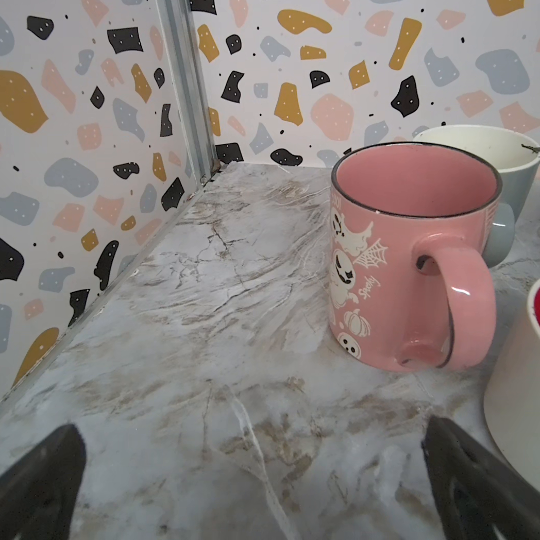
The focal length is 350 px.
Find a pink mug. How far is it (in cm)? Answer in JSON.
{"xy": [414, 195], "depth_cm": 23.1}
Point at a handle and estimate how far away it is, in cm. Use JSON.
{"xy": [462, 266], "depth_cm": 14.5}
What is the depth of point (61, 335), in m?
0.36
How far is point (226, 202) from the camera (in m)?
0.44
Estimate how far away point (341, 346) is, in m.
0.26
